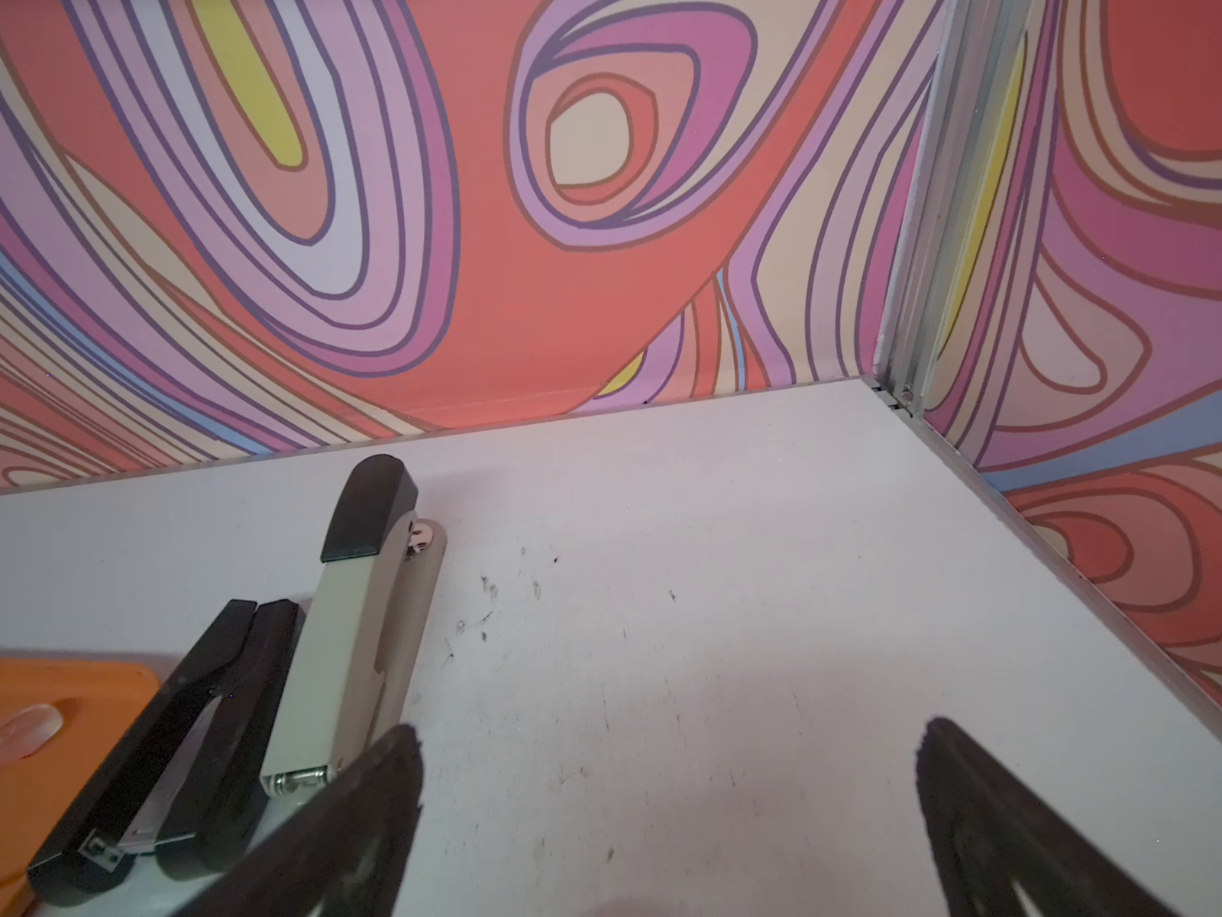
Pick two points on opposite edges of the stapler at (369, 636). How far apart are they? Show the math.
Real size ≈ 5.1 cm
Opposite edges: (305, 619), (416, 650)
Size in the image = √((416 − 305)² + (650 − 619)²) = 115 px
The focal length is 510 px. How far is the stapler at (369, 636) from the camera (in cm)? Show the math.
Distance = focal length × real size / size in the image = 510 × 5.1 / 115 = 22.6 cm
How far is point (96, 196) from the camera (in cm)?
32.4
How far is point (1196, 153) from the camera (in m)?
0.247
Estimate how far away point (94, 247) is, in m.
0.335
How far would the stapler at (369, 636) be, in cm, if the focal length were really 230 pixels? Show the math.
Distance = focal length × real size / size in the image = 230 × 5.1 / 115 = 10.2 cm
